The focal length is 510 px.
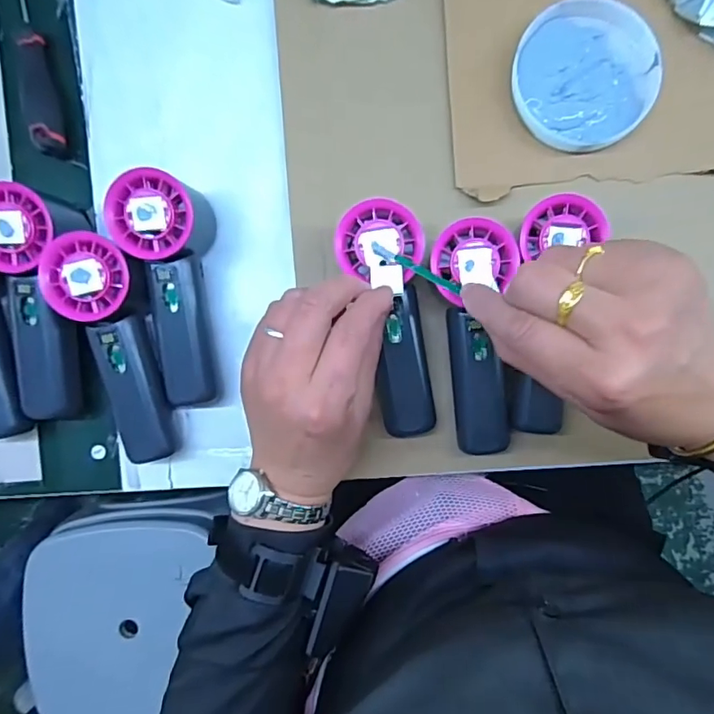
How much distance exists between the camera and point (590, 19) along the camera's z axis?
36.5 centimetres

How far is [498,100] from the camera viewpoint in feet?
1.234

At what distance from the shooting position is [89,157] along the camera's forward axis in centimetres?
41.3

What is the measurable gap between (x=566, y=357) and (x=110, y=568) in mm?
741

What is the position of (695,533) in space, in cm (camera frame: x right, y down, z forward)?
(74.1, 38.6, 103.3)

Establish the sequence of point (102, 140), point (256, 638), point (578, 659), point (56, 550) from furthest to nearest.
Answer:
point (56, 550) > point (102, 140) > point (256, 638) > point (578, 659)

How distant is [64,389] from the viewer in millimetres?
389

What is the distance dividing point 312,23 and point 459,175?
6.02 inches

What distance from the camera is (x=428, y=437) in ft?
1.244

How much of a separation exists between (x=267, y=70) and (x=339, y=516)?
0.369m

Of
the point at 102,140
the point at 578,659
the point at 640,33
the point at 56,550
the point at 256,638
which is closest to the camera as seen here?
the point at 578,659

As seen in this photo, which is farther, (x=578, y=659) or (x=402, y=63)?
(x=402, y=63)

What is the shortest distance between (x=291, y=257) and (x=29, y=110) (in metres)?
0.215

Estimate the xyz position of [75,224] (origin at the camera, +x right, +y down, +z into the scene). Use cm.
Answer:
(-19.9, -9.3, 39.4)

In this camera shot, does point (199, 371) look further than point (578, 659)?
Yes

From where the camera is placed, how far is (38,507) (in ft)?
3.616

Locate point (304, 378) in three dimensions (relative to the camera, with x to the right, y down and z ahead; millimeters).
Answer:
(-26, 12, 275)

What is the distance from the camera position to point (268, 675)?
31.9 centimetres

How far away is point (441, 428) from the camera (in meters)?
0.380

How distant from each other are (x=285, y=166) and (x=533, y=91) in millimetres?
187

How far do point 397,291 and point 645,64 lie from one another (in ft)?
0.813

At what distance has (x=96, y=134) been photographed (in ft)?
1.356

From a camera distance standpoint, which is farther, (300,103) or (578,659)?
(300,103)
